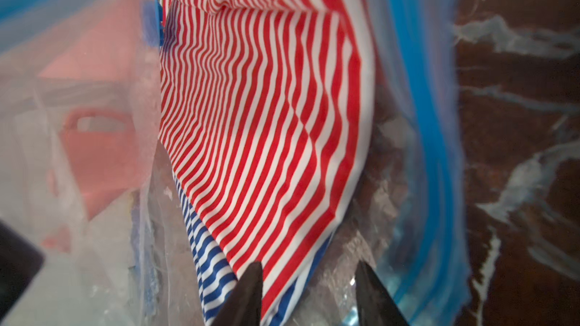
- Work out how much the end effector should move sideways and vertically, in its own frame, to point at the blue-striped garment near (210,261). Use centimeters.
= left 6.8; down 6.6
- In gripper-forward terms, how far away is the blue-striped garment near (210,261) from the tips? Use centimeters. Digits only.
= 5.5
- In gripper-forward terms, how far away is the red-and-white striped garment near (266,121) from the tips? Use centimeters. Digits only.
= 7.2
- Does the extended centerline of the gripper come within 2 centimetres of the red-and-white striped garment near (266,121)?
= no
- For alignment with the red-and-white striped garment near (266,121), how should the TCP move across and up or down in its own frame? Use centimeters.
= left 2.4; up 2.8
